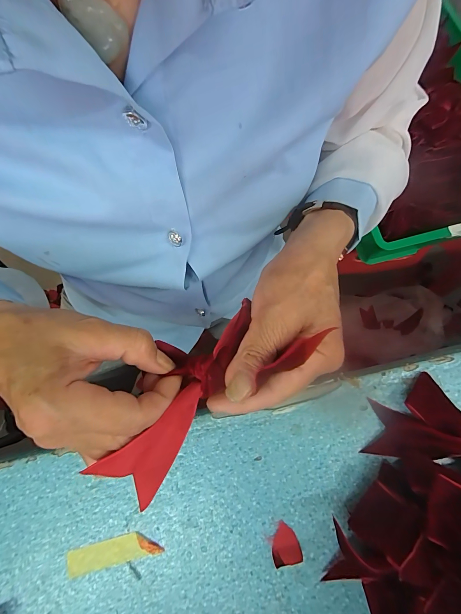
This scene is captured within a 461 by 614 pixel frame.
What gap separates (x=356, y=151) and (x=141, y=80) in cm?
18.0

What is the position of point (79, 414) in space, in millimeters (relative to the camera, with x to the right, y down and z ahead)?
(-70, 50, 131)

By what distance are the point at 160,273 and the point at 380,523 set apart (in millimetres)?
238

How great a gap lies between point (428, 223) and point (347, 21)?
50.3 cm

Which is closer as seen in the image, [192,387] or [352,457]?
[192,387]

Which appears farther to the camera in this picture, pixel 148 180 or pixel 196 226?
pixel 196 226

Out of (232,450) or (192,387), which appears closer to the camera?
(192,387)

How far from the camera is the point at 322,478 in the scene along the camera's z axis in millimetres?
229

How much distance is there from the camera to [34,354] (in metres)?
0.138

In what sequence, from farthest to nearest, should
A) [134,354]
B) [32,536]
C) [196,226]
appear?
[32,536] → [196,226] → [134,354]

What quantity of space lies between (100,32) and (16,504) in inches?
12.61

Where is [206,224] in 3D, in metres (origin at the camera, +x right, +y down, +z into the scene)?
(-0.017, -0.058, 0.200)

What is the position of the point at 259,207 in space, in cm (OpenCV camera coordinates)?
(2.2, -7.4, 20.9)

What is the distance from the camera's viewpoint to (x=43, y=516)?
0.744 feet

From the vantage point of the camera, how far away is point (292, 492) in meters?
0.227

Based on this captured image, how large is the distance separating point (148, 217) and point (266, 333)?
10.6cm

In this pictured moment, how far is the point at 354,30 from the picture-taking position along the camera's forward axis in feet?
0.440

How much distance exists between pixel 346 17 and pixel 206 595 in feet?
1.204

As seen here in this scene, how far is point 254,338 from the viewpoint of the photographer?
0.171 m

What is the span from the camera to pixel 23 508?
22.8cm

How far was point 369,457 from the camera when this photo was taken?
0.233 metres

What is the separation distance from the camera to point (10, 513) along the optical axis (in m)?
0.227

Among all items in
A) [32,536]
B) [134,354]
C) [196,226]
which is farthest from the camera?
[32,536]
